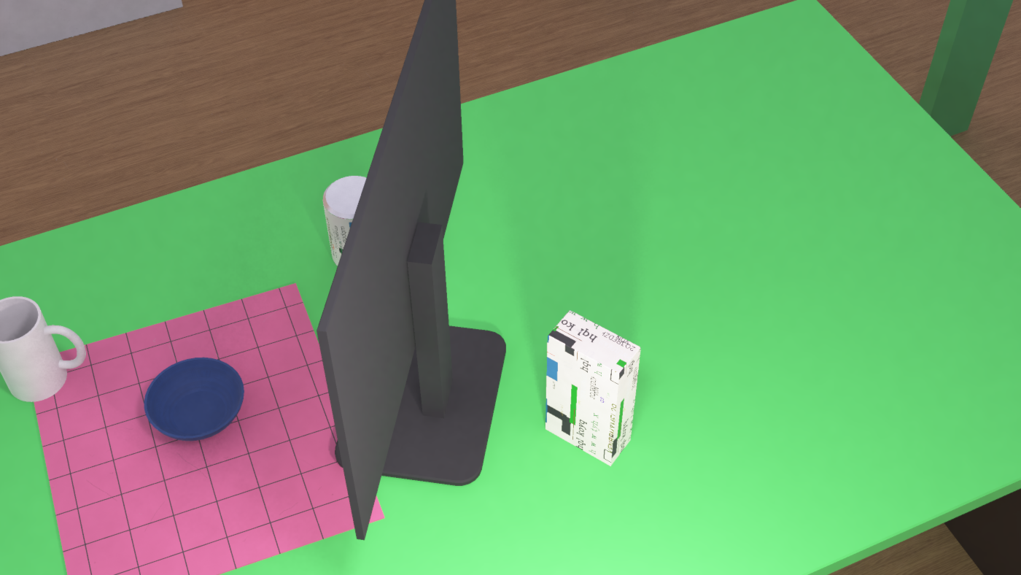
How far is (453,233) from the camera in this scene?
1726 millimetres

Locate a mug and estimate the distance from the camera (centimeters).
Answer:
(33,352), 149.6 centimeters

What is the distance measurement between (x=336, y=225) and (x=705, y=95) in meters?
0.606

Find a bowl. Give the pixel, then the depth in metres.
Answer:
(194, 398), 1.549 metres

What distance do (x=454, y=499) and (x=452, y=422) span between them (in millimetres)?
97

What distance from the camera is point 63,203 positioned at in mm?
2965

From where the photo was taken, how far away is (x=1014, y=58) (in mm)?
3266

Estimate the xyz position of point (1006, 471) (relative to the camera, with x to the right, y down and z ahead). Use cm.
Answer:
(56.0, 20.7, 148.4)

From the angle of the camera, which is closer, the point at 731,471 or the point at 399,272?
the point at 399,272

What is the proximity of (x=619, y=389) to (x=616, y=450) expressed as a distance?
0.126 m

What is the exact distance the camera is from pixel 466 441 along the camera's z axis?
150.1 centimetres

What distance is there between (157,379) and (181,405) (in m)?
0.043

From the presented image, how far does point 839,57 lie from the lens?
195.1cm

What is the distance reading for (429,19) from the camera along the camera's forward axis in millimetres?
1291

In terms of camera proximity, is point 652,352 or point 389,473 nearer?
point 389,473

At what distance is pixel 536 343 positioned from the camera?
160.7 cm

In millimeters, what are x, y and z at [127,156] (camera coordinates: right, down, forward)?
(-892, -305, 3062)

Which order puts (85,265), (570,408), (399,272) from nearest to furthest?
(399,272), (570,408), (85,265)

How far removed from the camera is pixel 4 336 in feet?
5.051
